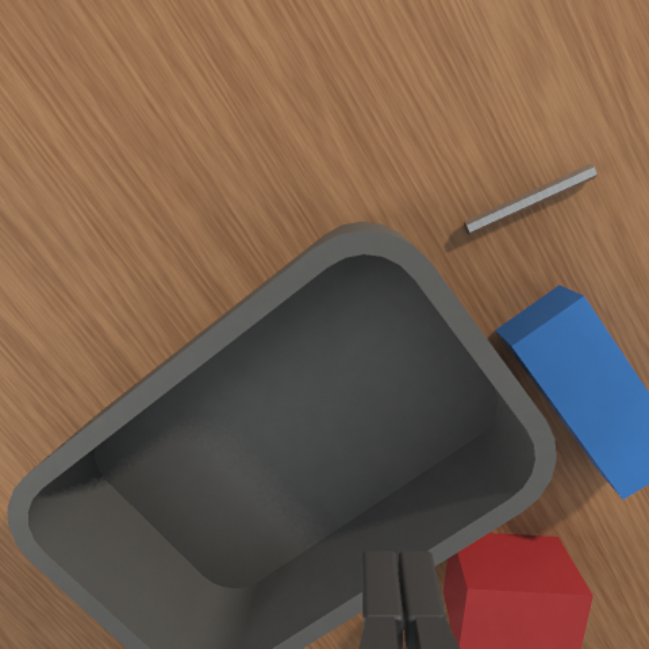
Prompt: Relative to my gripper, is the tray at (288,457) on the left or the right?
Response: left

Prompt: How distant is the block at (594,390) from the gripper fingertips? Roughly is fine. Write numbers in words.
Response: eleven centimetres

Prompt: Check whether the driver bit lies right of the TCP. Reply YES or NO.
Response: YES

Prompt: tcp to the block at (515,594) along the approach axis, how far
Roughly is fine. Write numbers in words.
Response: six centimetres

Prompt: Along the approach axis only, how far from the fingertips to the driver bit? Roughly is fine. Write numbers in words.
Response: nine centimetres

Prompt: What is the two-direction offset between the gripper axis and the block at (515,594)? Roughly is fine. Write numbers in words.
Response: right: five centimetres, down: six centimetres

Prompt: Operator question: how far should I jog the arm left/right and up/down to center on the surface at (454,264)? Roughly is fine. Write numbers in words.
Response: right: three centimetres, up: six centimetres

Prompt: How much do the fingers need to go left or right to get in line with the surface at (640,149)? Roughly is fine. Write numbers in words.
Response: right: ten centimetres

